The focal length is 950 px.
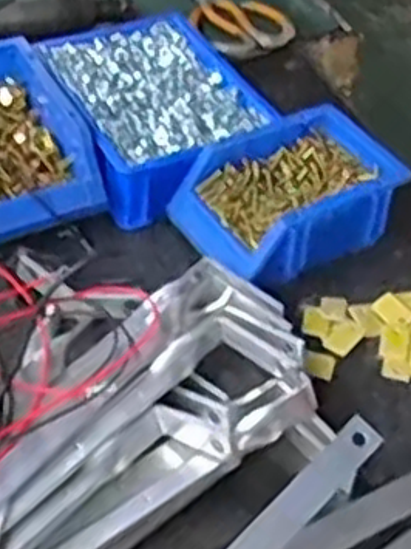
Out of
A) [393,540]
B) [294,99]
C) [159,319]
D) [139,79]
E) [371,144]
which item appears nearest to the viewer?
[393,540]

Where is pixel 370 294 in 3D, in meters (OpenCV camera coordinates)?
(0.124, 0.015, 0.715)

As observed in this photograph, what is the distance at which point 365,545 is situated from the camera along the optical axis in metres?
0.538

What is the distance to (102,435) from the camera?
1.891ft

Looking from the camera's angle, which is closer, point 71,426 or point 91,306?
point 71,426

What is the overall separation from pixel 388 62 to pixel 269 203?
1.706 meters

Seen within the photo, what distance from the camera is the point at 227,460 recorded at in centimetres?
55.8

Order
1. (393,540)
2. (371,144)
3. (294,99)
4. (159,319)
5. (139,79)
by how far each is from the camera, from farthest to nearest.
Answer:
(294,99) > (139,79) > (371,144) > (159,319) > (393,540)

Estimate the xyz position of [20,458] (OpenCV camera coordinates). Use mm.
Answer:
(-107, 106, 556)

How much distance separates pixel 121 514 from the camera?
1.803ft

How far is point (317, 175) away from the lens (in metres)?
0.734

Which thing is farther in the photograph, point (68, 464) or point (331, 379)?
point (331, 379)

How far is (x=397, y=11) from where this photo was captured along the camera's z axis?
2.633 meters

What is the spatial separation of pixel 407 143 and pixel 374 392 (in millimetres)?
1674

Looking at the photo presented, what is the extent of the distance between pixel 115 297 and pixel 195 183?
115 mm

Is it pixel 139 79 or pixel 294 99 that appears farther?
pixel 294 99

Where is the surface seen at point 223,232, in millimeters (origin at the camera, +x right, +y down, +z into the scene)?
(13, -31, 699)

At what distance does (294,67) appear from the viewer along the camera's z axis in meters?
0.933

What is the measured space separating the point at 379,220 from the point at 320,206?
0.181 feet

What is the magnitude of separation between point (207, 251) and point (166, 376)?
13.3cm

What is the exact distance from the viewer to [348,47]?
979 millimetres

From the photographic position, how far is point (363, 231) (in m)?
0.713

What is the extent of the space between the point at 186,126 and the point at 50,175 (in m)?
0.117
